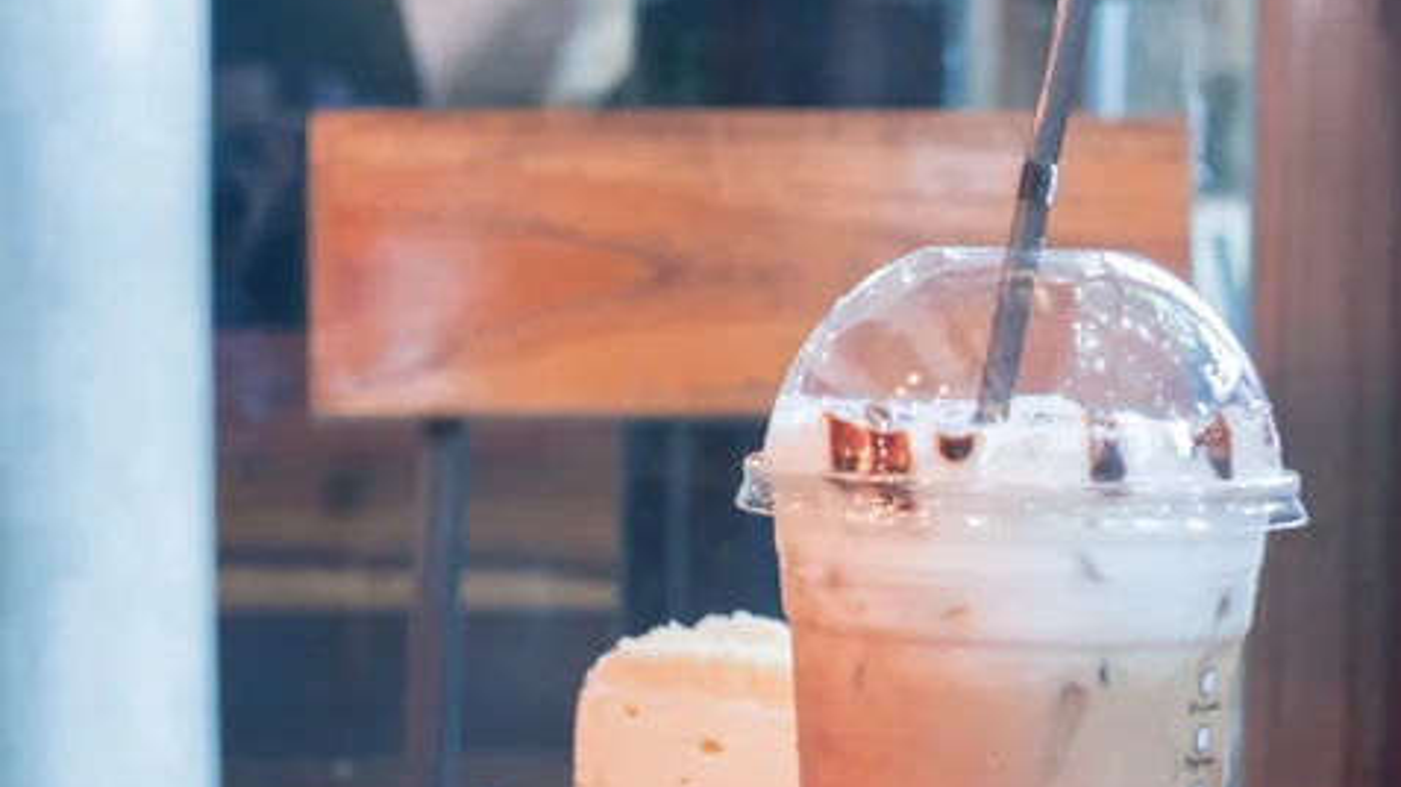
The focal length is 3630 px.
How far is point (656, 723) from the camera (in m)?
0.81
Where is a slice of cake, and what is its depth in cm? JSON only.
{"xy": [694, 767], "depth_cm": 81.1}
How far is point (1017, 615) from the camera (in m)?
0.67
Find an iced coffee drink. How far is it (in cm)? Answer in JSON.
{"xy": [1017, 700], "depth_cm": 67.3}
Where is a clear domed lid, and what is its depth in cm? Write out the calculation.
Position in the image: (1070, 406)
Endpoints: (782, 389), (1270, 412)
Size in pixels = sqrt((1270 - 782)^2 + (412 - 389)^2) = 489 px
Actual size: about 9.3 cm
Depth = focal length * actual size / size in pixels = 3630 * 9.3 / 489 = 69.0 cm
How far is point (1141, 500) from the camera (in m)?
0.67
